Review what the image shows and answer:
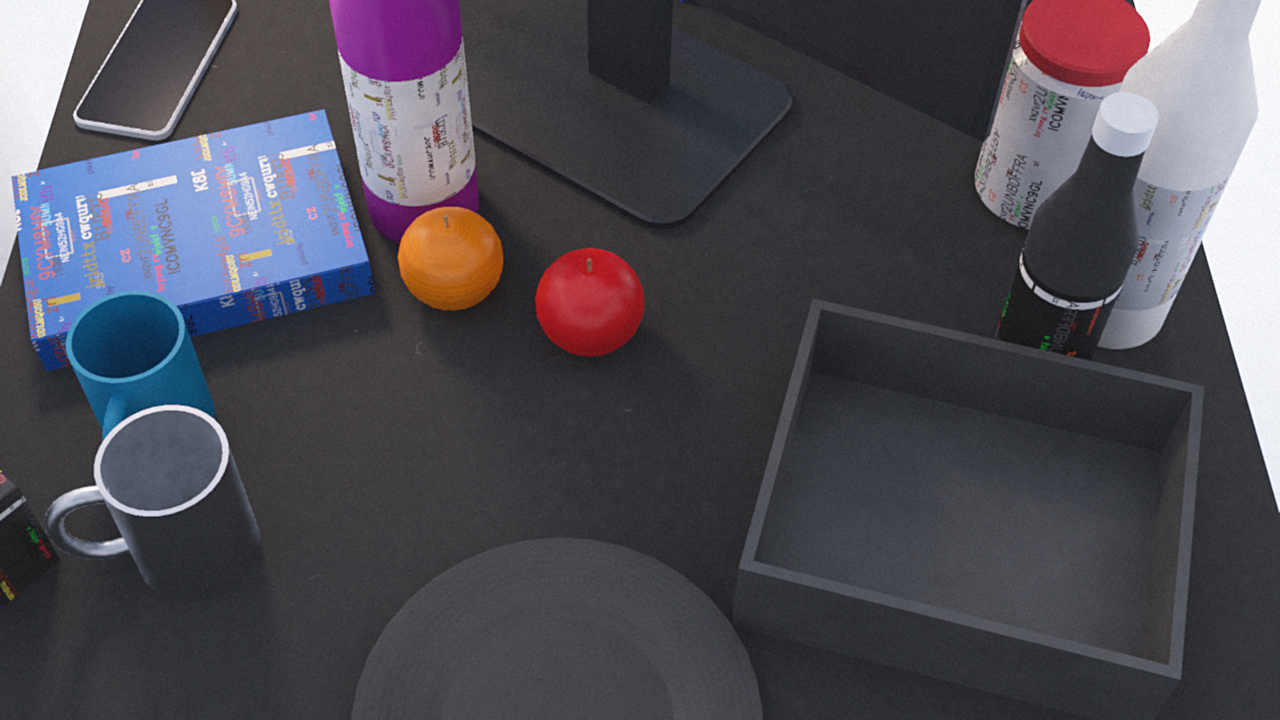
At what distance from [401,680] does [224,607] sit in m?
0.118

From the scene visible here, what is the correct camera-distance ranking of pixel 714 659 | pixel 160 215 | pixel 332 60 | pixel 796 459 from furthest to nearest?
pixel 332 60 → pixel 160 215 → pixel 796 459 → pixel 714 659

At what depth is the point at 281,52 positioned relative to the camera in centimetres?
116.6

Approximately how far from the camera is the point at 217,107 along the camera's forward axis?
44.51 inches

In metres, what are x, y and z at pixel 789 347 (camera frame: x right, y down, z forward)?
(0.096, -0.008, 1.009)

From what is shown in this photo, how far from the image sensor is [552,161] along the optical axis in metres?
1.090

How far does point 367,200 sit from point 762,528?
37.3 centimetres

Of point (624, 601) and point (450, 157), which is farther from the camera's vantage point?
point (450, 157)

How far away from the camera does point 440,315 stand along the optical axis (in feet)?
3.349

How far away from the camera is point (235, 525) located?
2.848ft

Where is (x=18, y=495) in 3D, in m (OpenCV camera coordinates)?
(-0.337, 0.073, 0.849)

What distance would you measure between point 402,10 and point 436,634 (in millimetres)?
356

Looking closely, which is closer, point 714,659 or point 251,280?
point 714,659

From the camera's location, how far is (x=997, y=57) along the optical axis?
0.886 meters

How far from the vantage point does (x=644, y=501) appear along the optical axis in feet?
3.081

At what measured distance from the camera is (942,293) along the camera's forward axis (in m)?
1.038

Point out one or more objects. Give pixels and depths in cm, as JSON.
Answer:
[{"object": "bottle", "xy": [1082, 239], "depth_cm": 86.2}, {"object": "mug", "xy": [163, 478], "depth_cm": 90.4}]

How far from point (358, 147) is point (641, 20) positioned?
0.214 metres
